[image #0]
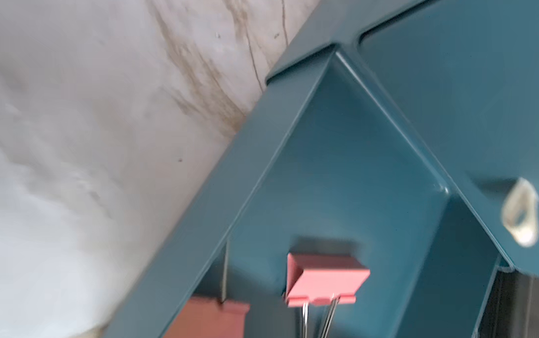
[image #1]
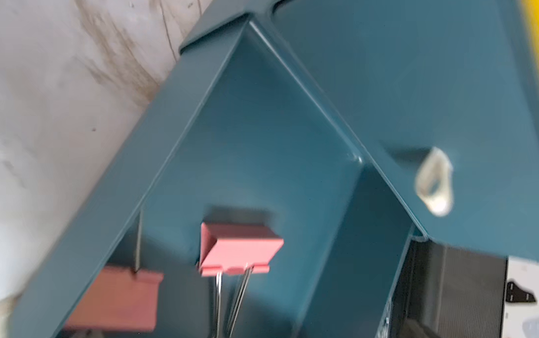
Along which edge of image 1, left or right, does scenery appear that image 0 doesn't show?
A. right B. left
A
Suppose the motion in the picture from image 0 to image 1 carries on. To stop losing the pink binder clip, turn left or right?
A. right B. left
B
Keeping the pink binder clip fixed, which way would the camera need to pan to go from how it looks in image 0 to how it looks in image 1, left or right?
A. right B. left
A
